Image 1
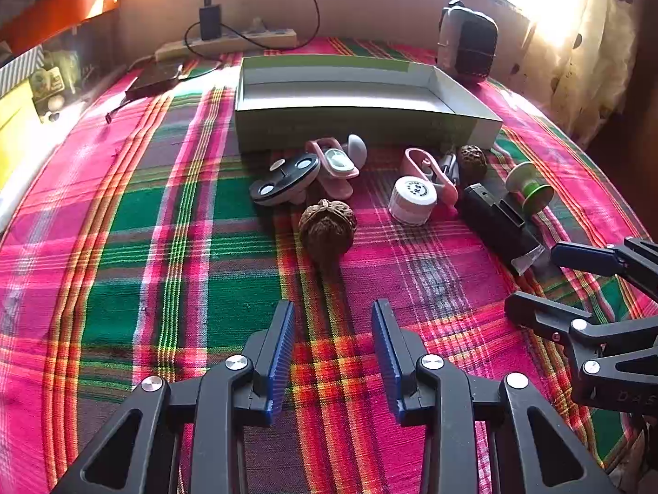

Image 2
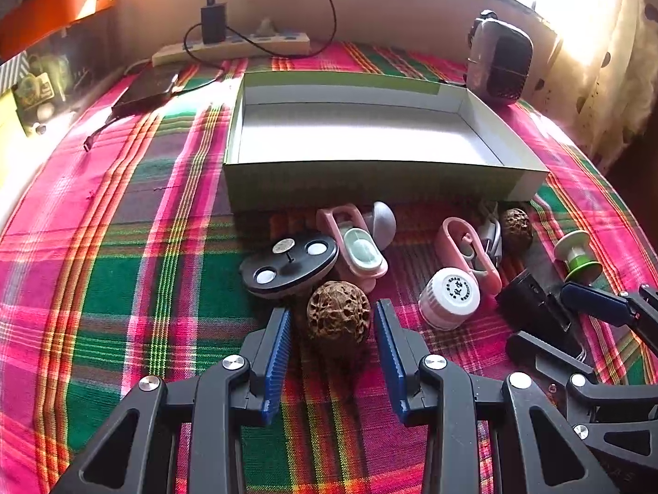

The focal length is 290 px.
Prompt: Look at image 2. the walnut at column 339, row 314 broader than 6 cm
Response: No.

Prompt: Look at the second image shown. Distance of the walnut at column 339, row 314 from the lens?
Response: 10 cm.

